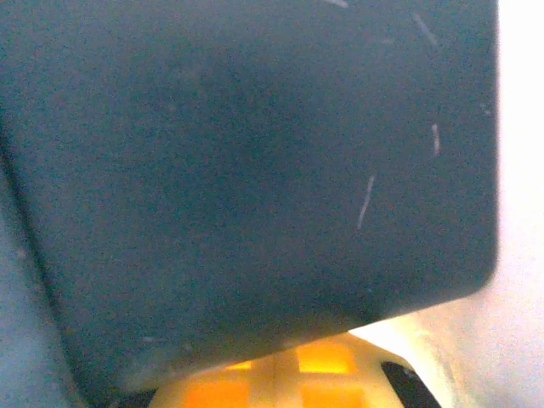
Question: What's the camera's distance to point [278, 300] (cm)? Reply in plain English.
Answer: Depth: 6.1 cm.

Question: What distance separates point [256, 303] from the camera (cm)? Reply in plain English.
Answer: It's roughly 6.1 cm from the lens.

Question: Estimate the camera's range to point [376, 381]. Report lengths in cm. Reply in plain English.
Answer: 5.7 cm or so.

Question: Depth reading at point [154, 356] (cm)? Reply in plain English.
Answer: The camera is 6.3 cm from point [154, 356].

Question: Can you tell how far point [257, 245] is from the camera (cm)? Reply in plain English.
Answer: Maybe 5.8 cm.

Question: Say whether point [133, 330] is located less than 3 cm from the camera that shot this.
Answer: Nope

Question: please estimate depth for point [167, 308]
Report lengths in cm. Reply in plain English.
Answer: Maybe 6.1 cm.

